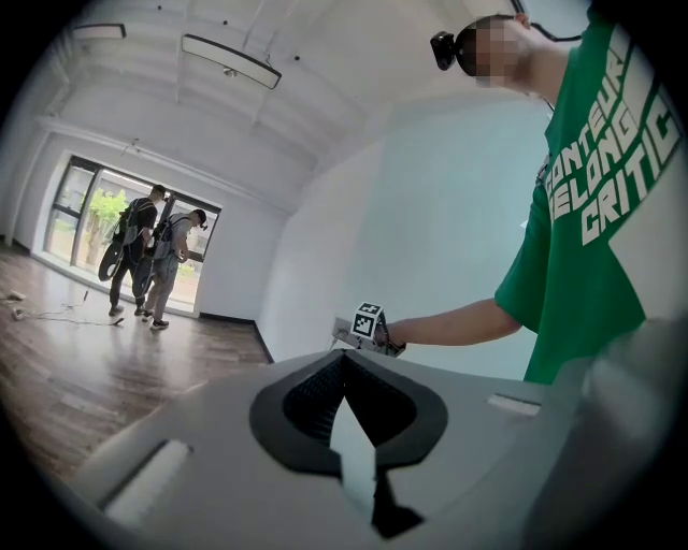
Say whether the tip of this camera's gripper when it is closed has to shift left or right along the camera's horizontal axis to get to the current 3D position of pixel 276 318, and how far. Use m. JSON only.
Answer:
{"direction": "left", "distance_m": 0.840}

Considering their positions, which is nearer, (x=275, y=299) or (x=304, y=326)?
(x=304, y=326)

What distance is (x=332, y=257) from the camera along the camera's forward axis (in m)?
1.372

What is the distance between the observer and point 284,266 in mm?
2143

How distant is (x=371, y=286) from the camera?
0.985 meters

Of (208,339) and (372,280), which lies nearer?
(372,280)

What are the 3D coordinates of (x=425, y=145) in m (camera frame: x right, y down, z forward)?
(0.597, -0.924, 0.949)

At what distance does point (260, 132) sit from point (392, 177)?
263.1 cm

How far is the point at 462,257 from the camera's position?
2.113ft

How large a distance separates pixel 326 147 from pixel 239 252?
7.536 ft

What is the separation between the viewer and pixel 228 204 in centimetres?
214.1

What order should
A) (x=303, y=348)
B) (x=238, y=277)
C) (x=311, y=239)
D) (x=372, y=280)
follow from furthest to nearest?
(x=238, y=277) > (x=311, y=239) > (x=303, y=348) > (x=372, y=280)

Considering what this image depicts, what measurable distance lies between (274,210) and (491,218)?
286.8cm

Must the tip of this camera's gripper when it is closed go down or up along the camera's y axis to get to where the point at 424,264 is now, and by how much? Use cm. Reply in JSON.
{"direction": "up", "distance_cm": 8.2}

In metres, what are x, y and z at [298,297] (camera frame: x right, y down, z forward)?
(-0.470, 0.274, 1.618)

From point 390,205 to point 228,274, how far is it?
98.47 inches

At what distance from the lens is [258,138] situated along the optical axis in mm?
2100

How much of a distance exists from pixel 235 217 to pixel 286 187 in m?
0.978

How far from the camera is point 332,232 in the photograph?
4.878 feet

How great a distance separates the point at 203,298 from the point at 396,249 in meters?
2.755

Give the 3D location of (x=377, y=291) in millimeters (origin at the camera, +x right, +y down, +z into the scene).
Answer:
(198, 125, 937)

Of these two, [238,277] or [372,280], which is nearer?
[372,280]

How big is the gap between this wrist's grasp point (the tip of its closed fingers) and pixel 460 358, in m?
0.728

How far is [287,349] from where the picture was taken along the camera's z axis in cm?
148.6

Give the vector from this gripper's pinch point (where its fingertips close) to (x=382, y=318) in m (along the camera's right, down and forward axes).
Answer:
(0.100, 0.084, 0.336)

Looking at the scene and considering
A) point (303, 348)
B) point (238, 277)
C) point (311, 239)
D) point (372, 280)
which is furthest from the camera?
point (238, 277)

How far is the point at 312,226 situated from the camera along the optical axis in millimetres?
1867
